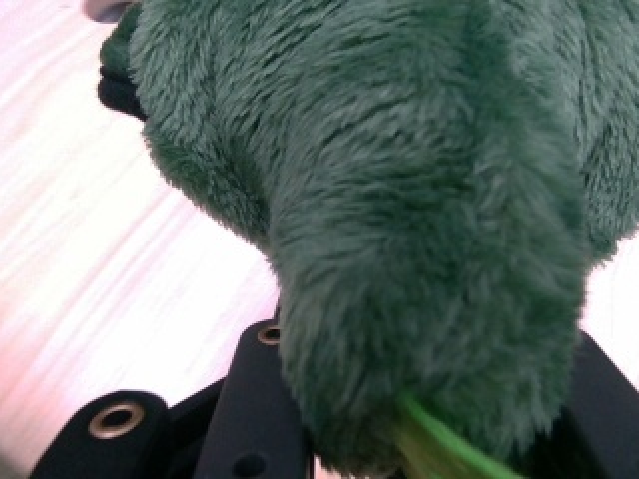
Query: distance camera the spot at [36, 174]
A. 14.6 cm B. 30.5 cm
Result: B
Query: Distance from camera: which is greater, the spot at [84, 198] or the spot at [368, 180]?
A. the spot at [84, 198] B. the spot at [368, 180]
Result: A
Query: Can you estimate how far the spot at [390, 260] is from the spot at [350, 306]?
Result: 0.8 cm
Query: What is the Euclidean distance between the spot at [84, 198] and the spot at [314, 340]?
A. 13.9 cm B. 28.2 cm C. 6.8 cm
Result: B
